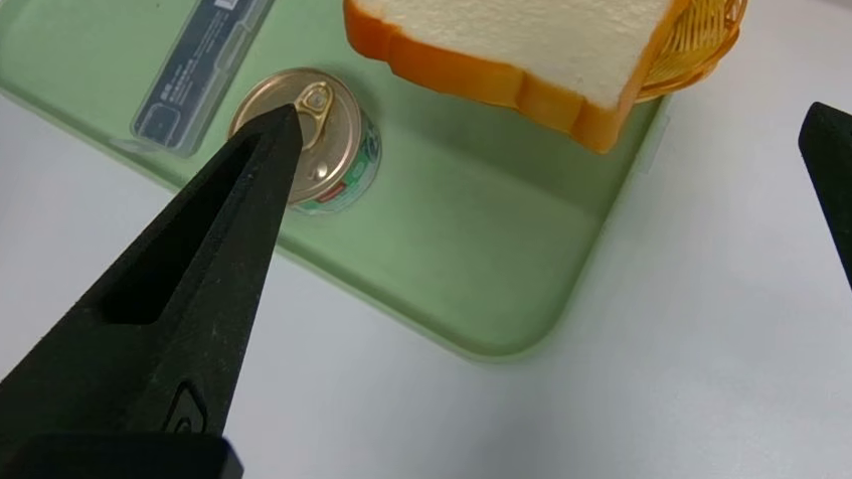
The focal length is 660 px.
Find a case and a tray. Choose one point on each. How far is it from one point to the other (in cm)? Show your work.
Case: at (210, 42), depth: about 34.9 cm
Tray: at (447, 260), depth: about 30.7 cm
Difference in the image plane: about 17.0 cm
Depth difference = 34.9 - 30.7 = 4.2 cm
Straight-line distance = sqrt(difference in the image plane^2 + depth difference^2) = sqrt(17.0^2 + 4.2^2) = 17.5 cm
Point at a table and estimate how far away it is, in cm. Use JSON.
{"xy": [748, 350], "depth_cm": 27.4}
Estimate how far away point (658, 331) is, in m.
0.283
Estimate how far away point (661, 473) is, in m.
0.266
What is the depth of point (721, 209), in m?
0.294
